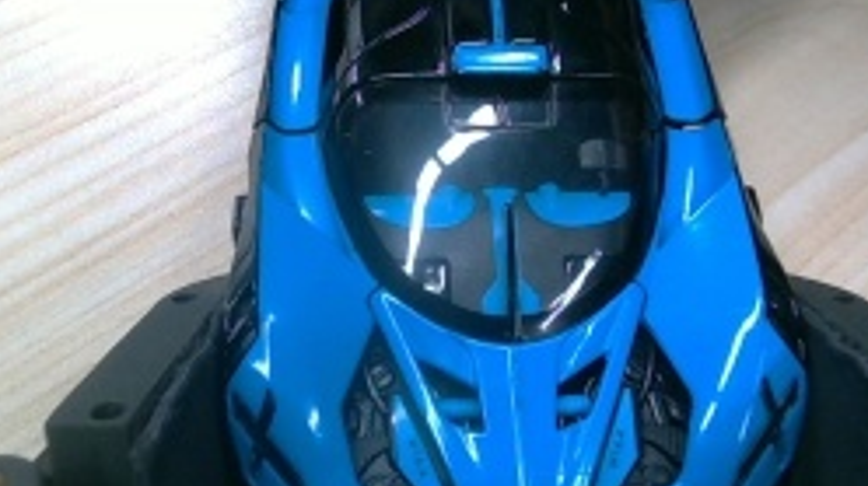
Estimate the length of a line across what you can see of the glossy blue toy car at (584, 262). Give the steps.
Actual span: about 5.8 cm
Opposite edges: (236, 262), (775, 262)
Span in the image = 775 - 236 = 539 px
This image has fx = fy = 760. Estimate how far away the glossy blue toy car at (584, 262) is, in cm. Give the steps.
Distance from the camera = focal length * actual span / span in the image = 760 * 5.8 / 539 = 8.2 cm
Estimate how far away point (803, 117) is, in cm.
13.6
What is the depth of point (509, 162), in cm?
8.2
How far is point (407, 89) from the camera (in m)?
0.084
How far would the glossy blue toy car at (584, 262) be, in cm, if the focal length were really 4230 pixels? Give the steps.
Distance from the camera = focal length * actual span / span in the image = 4230 * 5.8 / 539 = 45.5 cm
